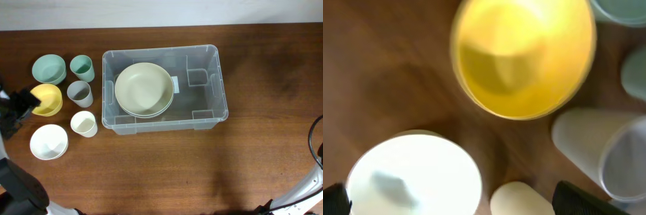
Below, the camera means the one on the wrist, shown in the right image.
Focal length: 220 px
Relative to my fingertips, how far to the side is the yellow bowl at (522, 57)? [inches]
right by 2.8 inches

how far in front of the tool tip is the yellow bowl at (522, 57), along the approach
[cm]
15.5 centimeters

